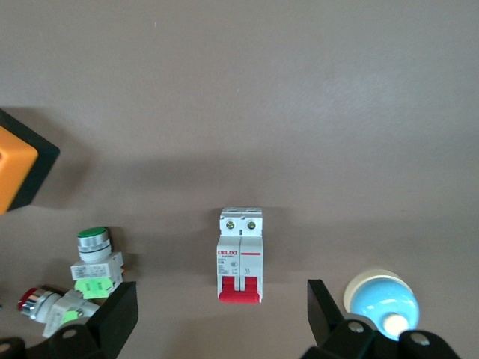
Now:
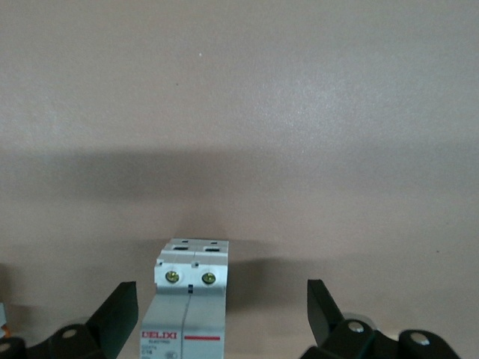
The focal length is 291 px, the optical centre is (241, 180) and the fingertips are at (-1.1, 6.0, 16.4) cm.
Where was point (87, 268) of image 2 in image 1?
[172, 228]
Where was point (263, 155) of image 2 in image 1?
[280, 151]
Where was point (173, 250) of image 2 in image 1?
[228, 211]
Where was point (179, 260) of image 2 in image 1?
[233, 216]
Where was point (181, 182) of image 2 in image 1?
[229, 171]
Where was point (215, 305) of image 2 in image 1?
[256, 238]
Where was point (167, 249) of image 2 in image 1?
[224, 211]
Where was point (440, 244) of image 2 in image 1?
[405, 205]
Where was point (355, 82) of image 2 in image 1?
[339, 100]
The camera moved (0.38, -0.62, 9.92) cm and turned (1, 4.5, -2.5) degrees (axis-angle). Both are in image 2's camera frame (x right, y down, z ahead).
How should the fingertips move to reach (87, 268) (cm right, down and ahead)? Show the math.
Same point in image 1: (172, 228)
Lens distortion: small
With the camera's turn undone = (172, 228) rotated by (-1, -4.5, 2.5) degrees = (145, 231)
Parallax in x = 145 - 87 = 58 px
Pixels from centre = 145 - 241 = -96 px
Depth = (focal length * move right - pixels from centre * move ahead) / parallax = (291 * 0.38 - (-96) * 9.92) / 58 = (110.58 - (-952.32)) / 58 = 1062.9 / 58 = 18.3 cm
Right of the camera = (x - centre x) * depth / focal length = (87 - 241) * 18.3 / 291 = -9.7 cm
Down from the camera = (y - centre y) * depth / focal length = (268 - 180) * 18.3 / 291 = 5.5 cm
From the fingertips = (right, down, depth) - fingertips = (-9.7, 5.5, 18.3) - (-1.1, 6.0, 16.4) = (-8.6, -0.5, 1.9) cm
If I closed now, would that point be between the fingertips? no
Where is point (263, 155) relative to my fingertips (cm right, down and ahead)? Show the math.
Same point in image 1: (280, 151)
Lens distortion: small
With the camera's turn undone = (280, 151) rotated by (-1, -4.5, 2.5) degrees = (258, 158)
Parallax in x = 258 - 263 = -5 px, too small to triangulate
Depth by eye ~ 17.7 cm
Right of the camera = (x - centre x) * depth / focal length = (263 - 241) * 17.7 / 291 = 1.3 cm
Down from the camera = (y - centre y) * depth / focal length = (155 - 180) * 17.7 / 291 = -1.5 cm
From the fingertips = (right, down, depth) - fingertips = (1.3, -1.5, 17.7) - (-1.1, 6.0, 16.4) = (2.4, -7.5, 1.3) cm
If I closed now, would that point be between the fingertips? no
